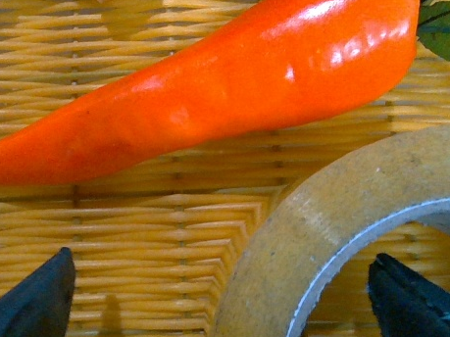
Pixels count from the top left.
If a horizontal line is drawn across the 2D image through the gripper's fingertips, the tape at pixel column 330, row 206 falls above it.
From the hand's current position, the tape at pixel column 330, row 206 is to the right.
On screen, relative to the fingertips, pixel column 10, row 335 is lower.
